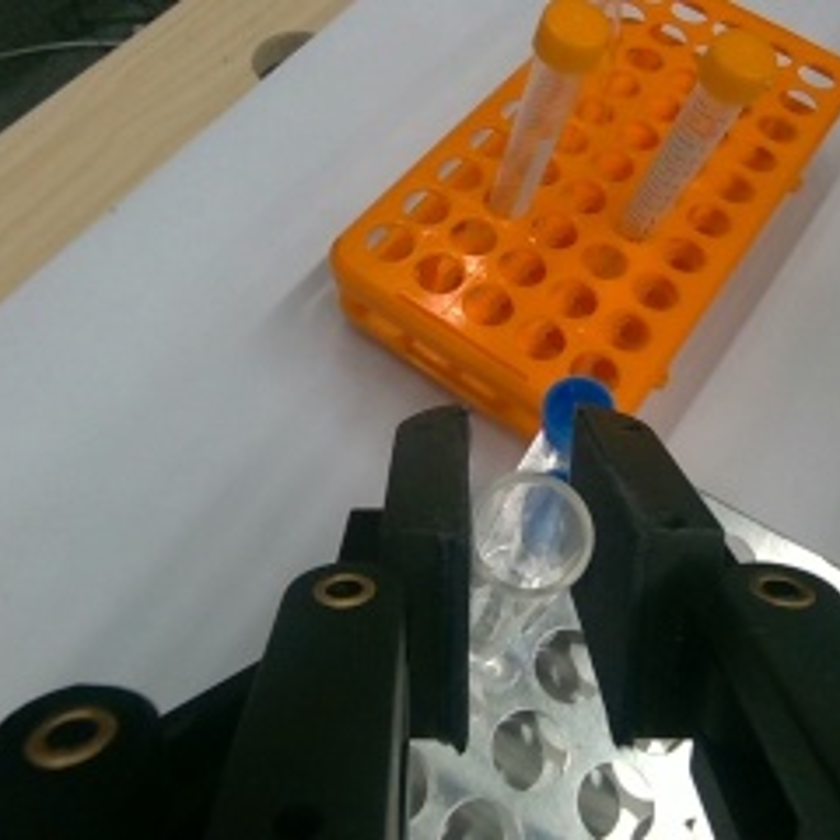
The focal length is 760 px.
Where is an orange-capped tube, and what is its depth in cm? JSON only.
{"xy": [565, 36], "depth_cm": 21.8}
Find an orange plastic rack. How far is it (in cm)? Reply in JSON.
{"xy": [526, 302], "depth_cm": 27.3}
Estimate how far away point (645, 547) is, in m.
0.077
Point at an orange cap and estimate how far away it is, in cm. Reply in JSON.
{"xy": [740, 61], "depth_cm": 21.7}
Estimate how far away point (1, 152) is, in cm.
37.9
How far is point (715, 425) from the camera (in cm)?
31.2
